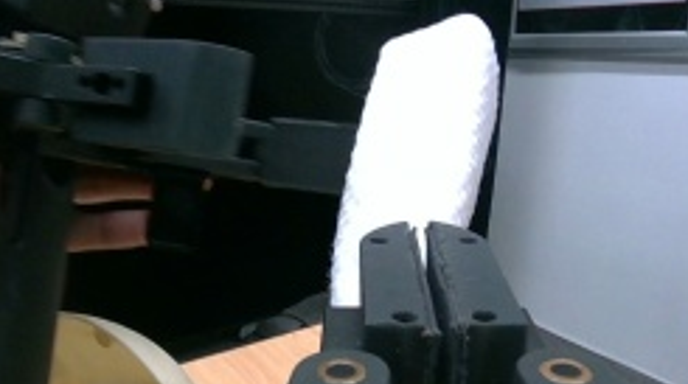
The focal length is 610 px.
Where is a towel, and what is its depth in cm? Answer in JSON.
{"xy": [419, 138], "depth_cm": 13.9}
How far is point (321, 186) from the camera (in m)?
0.211
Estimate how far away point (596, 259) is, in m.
1.719
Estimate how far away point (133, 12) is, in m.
0.224
